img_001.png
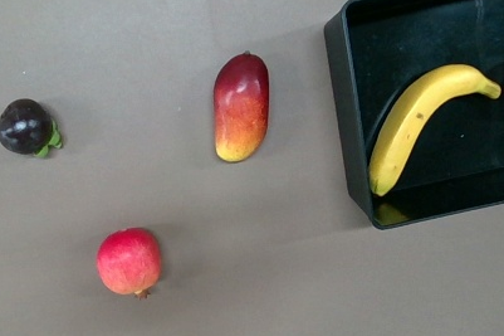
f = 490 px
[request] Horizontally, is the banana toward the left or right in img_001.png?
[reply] Right.
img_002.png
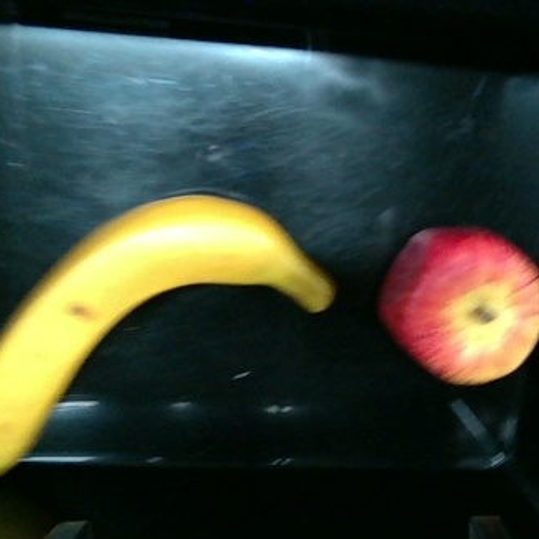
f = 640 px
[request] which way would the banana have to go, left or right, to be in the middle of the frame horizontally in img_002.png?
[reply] Right.
